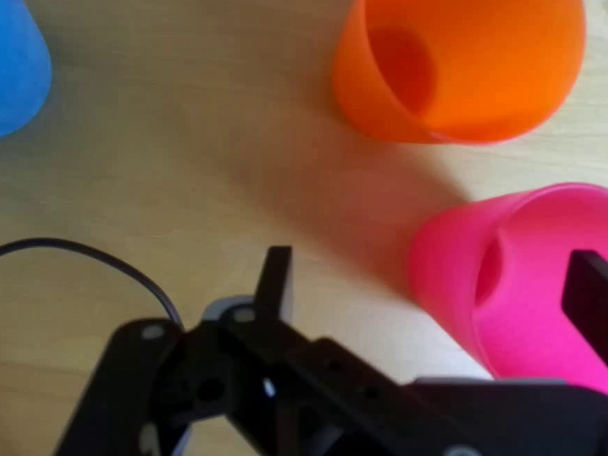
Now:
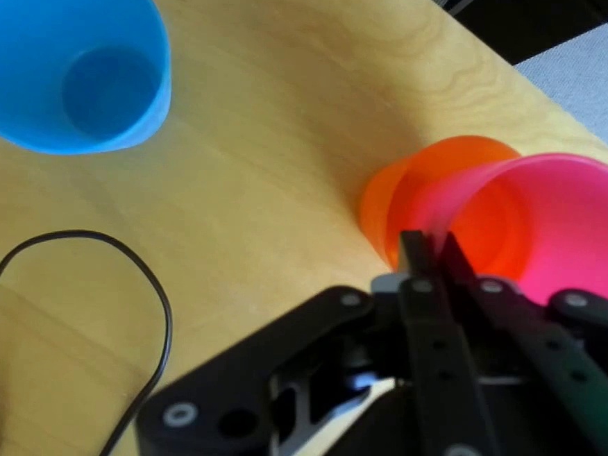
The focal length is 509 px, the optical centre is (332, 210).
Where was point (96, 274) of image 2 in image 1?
[57, 294]
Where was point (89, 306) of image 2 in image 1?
[68, 334]
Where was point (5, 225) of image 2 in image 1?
out of view
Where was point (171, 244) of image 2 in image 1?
[132, 221]
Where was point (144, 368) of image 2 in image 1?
hidden
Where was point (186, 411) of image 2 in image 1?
on the gripper
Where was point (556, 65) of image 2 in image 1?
out of view
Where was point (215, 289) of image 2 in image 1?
[209, 251]
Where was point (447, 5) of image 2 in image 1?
out of view
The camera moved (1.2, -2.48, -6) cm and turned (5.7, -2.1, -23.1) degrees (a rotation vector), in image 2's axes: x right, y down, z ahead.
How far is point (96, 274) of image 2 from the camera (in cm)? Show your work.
Same point in image 1: (57, 294)
Lens distortion: small
With the camera's turn undone = (57, 294) rotated by (-5.7, 2.1, 23.1) degrees = (57, 232)
Parallax in y = 232 − 274 = -42 px
Pixels from centre = 232 − 210 = 22 px
Depth = (focal length × move down − pixels from centre × move ahead) / parallax = (509 × (-2.48) − 22 × (-6)) / (-42) = (-1262.32 − (-132)) / (-42) = -1130.32 / (-42) = 26.9 cm
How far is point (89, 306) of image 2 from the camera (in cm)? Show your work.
Same point in image 1: (68, 334)
Lens distortion: small
With the camera's turn undone = (68, 334) rotated by (-5.7, 2.1, 23.1) degrees = (49, 273)
Parallax in x = 49 − 89 = -40 px
Pixels from centre = 49 − 332 = -283 px
Depth = (focal length × move right − pixels from centre × move ahead) / parallax = (509 × 1.2 − (-283) × (-6)) / (-40) = (610.8 − 1698) / (-40) = -1087.2 / (-40) = 27.2 cm
